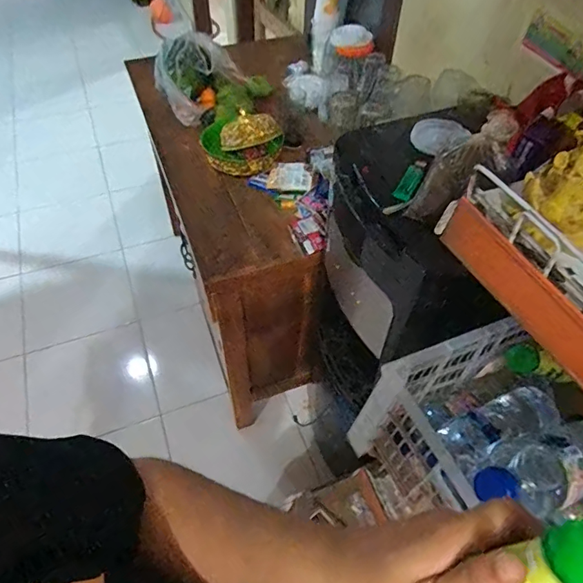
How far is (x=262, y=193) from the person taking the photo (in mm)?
1057

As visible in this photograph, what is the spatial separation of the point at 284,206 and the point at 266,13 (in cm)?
145.6

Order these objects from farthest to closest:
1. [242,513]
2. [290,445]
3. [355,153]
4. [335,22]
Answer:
[290,445], [335,22], [355,153], [242,513]

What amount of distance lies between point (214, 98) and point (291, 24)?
1024 mm

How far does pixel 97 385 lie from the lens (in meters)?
1.596

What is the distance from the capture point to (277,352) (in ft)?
3.950

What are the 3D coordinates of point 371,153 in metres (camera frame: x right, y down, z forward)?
(0.116, -0.202, 0.677)

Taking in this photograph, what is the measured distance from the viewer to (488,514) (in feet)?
0.855

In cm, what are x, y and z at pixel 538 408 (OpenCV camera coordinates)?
(27.3, 13.0, 51.3)

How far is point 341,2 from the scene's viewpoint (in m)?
1.246

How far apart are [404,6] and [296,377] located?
3.128 feet

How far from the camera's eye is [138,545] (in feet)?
1.070

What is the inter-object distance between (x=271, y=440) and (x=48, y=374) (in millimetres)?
823

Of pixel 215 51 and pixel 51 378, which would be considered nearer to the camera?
pixel 215 51

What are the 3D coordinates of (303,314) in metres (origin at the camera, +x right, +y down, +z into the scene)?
(0.029, 0.055, 1.115)

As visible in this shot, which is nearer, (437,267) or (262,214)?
(437,267)

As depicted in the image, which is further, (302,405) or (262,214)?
(302,405)

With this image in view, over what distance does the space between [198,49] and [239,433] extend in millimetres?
1084

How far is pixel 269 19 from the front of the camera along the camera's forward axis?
202.5 cm

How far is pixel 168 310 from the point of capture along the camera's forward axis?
1704 mm

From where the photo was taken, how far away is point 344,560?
27.2 centimetres

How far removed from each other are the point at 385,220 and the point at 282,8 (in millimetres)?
1747

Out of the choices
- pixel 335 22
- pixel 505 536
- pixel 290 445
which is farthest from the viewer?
pixel 290 445
